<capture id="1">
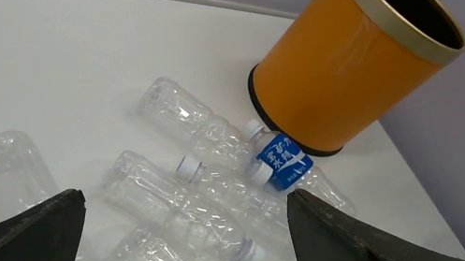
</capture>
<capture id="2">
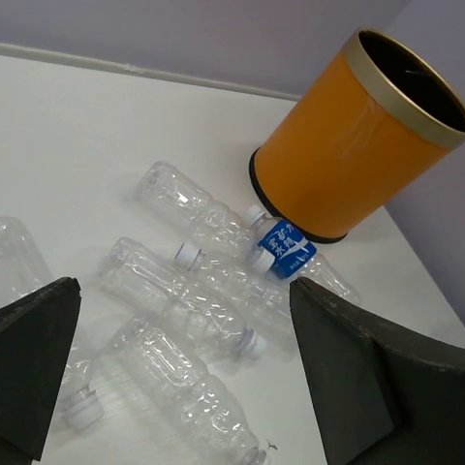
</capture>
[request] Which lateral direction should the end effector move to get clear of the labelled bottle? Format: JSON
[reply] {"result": "right"}
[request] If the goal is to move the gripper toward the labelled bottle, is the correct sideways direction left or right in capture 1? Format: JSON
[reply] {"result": "left"}
